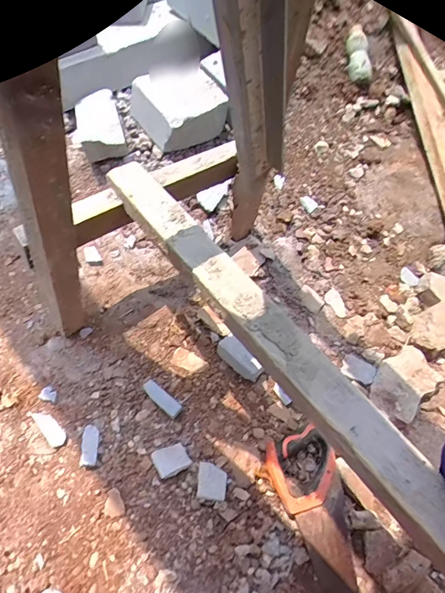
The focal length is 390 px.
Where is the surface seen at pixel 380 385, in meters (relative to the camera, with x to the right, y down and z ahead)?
(0.337, 0.189, 0.834)

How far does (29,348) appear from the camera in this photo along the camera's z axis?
30.26 inches

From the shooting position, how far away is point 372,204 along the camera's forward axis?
1.073m

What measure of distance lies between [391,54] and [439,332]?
2.729 ft

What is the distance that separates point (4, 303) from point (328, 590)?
819 mm

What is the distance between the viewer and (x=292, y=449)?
73.6 cm

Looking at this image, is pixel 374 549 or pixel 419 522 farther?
pixel 374 549

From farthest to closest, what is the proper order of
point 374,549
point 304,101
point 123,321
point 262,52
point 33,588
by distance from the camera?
point 304,101 → point 123,321 → point 374,549 → point 33,588 → point 262,52

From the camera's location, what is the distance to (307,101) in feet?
3.747

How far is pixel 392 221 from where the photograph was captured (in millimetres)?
1016

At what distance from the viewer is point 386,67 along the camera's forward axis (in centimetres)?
117.5

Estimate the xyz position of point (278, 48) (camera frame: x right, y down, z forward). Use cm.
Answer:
(6.8, -29.9, 47.2)

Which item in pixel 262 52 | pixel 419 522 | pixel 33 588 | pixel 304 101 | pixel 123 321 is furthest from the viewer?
pixel 304 101

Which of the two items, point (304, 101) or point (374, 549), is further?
point (304, 101)

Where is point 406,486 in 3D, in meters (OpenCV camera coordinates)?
(0.205, 0.212, 0.438)

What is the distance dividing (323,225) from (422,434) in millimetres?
536

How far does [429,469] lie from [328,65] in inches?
44.56

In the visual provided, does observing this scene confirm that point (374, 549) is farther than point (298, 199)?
No

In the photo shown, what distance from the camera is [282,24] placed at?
442 millimetres

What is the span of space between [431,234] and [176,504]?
0.889 metres

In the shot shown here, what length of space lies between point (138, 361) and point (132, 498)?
25.0cm

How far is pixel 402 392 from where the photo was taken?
2.716ft

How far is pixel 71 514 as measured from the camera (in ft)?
2.137
